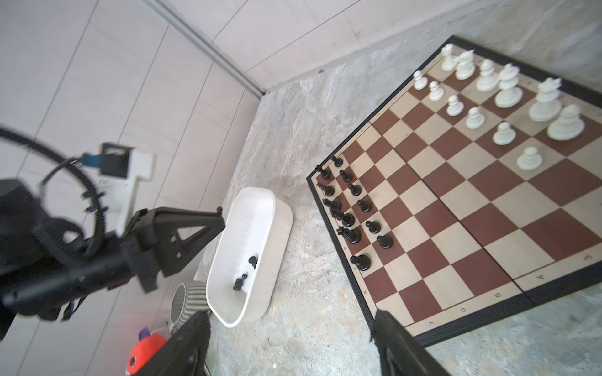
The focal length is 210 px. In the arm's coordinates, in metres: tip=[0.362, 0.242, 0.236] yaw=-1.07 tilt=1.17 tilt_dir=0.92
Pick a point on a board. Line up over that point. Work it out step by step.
Board: at (494, 230)
Where the gripper would land: (421, 329)
Offset right in the image ≈ 0.089 m
Offset up in the image ≈ 0.078 m
Image right, in the arm's axes = (cos(yaw), sin(yaw)) = (cos(-1.07), sin(-1.07)) = (0.480, -0.877)
Image up, in the arm's axes = (-sin(yaw), cos(yaw)) = (0.877, 0.480)
Move = offset right · image right + offset up · image up = 0.089 · (0.480, -0.877) + 0.078 · (0.877, 0.480) = (0.111, -0.041) m
Goal = tip + move = (0.362, 0.242) + (0.111, -0.041) = (0.473, 0.201) m
Length of the move = √(0.111² + (-0.041)²) = 0.118 m
Lined up before moving (within 0.02 m)? 0.118 ≥ 0.02, so no
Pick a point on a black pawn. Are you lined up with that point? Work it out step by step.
Black pawn: at (385, 242)
Where the gripper would land: (421, 329)
Offset right in the image ≈ -0.012 m
Offset up in the image ≈ 0.090 m
Image right, in the arm's axes = (cos(yaw), sin(yaw)) = (cos(-1.07), sin(-1.07)) = (0.480, -0.877)
Image up, in the arm's axes = (-sin(yaw), cos(yaw)) = (0.877, 0.480)
Move = offset right · image right + offset up · image up = -0.012 · (0.480, -0.877) + 0.090 · (0.877, 0.480) = (0.073, 0.054) m
Goal = tip + move = (0.362, 0.242) + (0.073, 0.054) = (0.435, 0.296) m
Length of the move = √(0.073² + 0.054²) = 0.091 m
Lined up (within 0.02 m)? 0.091 ≥ 0.02, so no
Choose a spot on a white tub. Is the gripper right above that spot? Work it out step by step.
White tub: at (256, 232)
Where the gripper would land: (421, 329)
Offset right in the image ≈ -0.306 m
Offset up in the image ≈ 0.194 m
Image right, in the arm's axes = (cos(yaw), sin(yaw)) = (cos(-1.07), sin(-1.07)) = (0.480, -0.877)
Image up, in the arm's axes = (-sin(yaw), cos(yaw)) = (0.877, 0.480)
Move = offset right · image right + offset up · image up = -0.306 · (0.480, -0.877) + 0.194 · (0.877, 0.480) = (0.023, 0.361) m
Goal = tip + move = (0.362, 0.242) + (0.023, 0.361) = (0.385, 0.603) m
Length of the move = √(0.023² + 0.361²) = 0.362 m
Lined up (within 0.02 m)? 0.362 ≥ 0.02, so no
